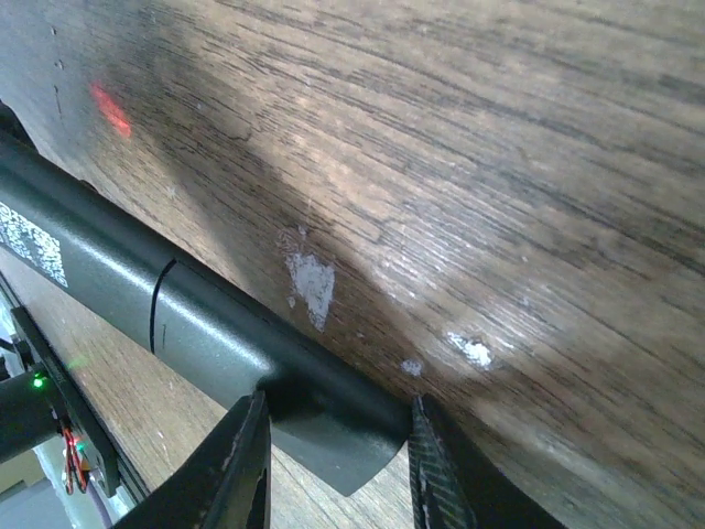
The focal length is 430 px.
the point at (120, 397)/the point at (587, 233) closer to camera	The point at (587, 233)
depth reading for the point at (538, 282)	70 mm
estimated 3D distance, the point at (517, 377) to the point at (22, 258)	126 mm
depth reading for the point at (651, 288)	59 mm
